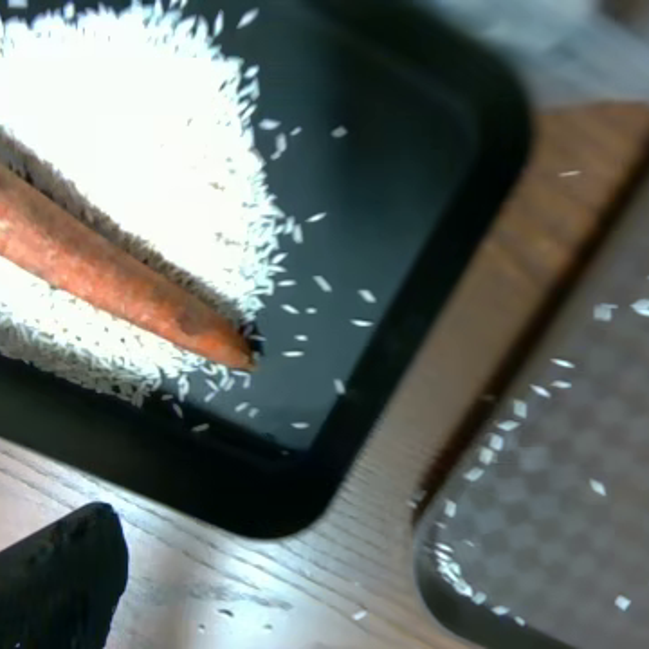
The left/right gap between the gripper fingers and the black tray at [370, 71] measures 0.6cm to the left.
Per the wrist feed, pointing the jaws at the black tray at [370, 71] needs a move up.
